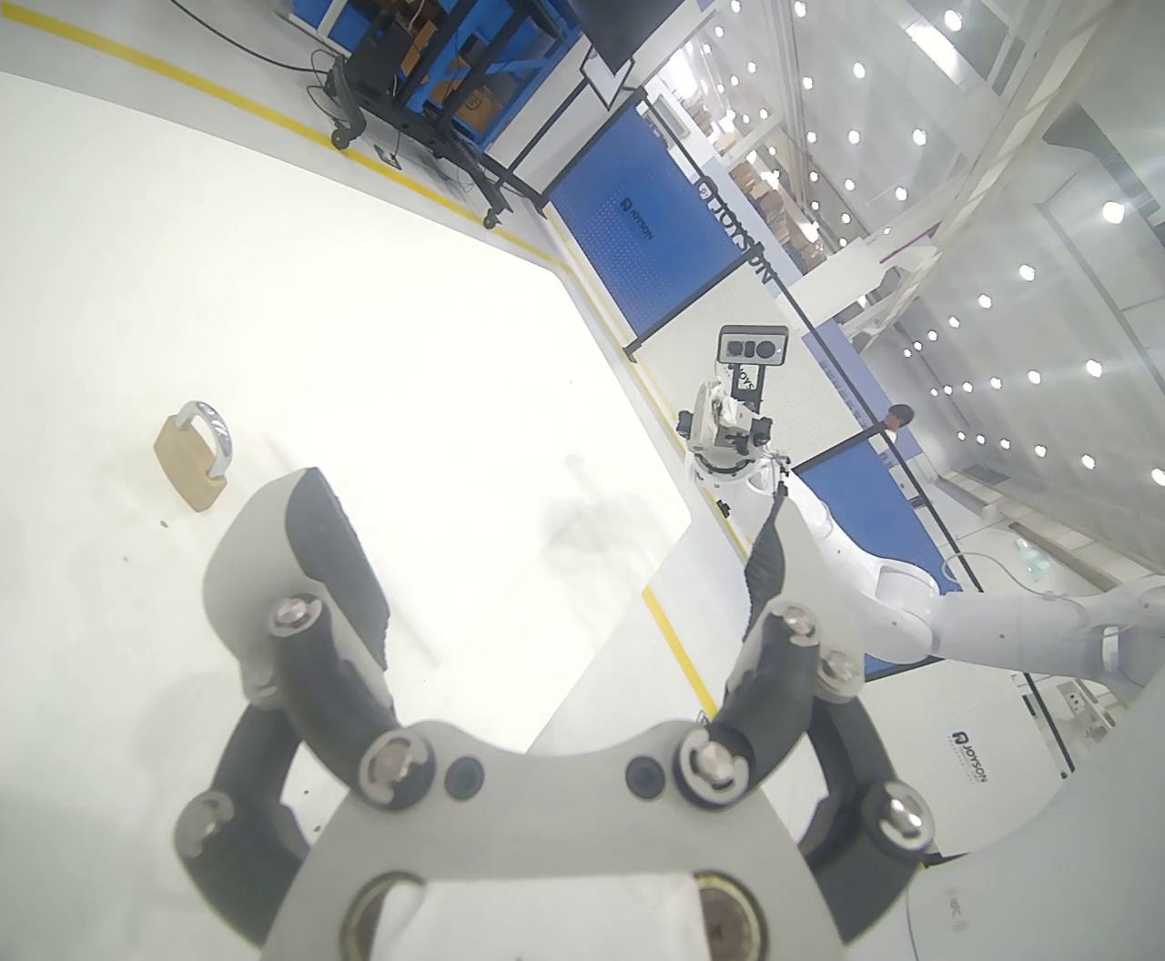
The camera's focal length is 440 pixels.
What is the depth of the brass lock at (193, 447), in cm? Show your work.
Physical size: about 4.3 cm
Opposite edges: (170, 417), (224, 486)
Size in pixels = sqrt((224 - 170)^2 + (486 - 417)^2) = 88 px
Distance from the camera = focal length * physical size / size in pixels = 440 * 4.3 / 88 = 21.5 cm
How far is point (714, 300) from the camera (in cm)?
311.2
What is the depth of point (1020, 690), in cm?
254.9
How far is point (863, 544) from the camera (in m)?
2.896
